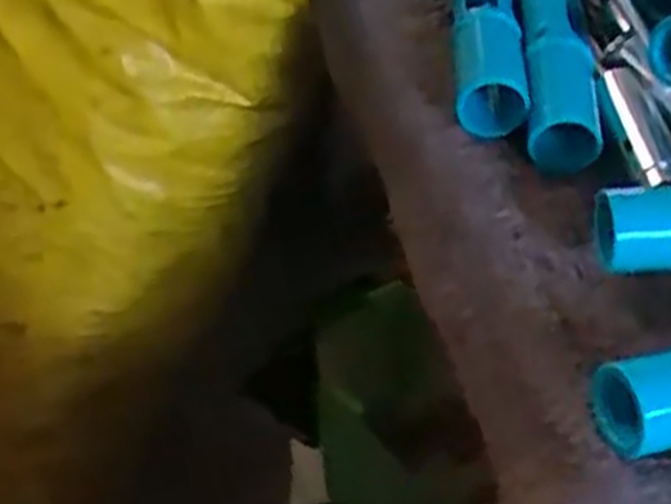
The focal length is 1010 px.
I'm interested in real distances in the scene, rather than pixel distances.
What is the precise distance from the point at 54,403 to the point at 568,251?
0.504 metres

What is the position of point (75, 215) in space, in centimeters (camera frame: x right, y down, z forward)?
(-16.8, -2.4, 65.1)

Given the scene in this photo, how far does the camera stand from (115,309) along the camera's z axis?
2.259 feet

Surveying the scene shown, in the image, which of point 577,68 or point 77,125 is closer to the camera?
point 577,68

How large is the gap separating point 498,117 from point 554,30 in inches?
2.09

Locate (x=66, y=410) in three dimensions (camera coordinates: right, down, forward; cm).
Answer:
(-20.5, 12.1, 77.6)

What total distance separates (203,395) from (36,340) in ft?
0.482

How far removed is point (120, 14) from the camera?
24.07 inches

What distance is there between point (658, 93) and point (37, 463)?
583mm

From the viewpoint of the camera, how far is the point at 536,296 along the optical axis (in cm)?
36.4

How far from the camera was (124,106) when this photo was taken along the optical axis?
1.971 ft

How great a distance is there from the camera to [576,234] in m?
0.390

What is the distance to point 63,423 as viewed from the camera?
0.784 metres

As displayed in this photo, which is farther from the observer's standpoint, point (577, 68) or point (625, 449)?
point (577, 68)

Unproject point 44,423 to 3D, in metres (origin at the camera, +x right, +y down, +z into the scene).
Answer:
(-0.225, 0.132, 0.789)

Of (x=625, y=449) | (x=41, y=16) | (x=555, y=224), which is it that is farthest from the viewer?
(x=41, y=16)

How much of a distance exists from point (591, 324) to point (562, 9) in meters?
0.162

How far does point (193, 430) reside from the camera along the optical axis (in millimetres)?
811

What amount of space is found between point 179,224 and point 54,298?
0.106 metres

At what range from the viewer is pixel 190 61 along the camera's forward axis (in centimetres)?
59.4

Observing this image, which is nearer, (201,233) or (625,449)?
(625,449)

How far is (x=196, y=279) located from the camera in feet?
2.308

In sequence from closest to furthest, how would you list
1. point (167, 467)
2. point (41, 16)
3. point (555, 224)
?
point (555, 224)
point (41, 16)
point (167, 467)
